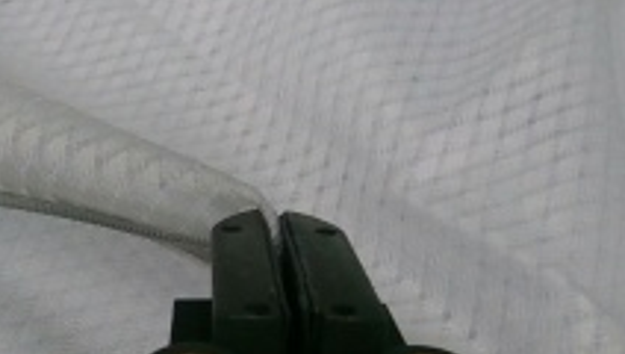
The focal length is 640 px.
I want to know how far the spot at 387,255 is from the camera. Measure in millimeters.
188 millimeters.
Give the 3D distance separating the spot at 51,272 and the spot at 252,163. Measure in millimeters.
68 millimeters.
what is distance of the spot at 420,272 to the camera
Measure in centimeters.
18.7 centimeters.
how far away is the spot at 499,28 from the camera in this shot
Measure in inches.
9.4 inches.
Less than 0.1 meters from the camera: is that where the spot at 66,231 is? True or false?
False.
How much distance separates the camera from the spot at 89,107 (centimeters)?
19.0 centimeters.
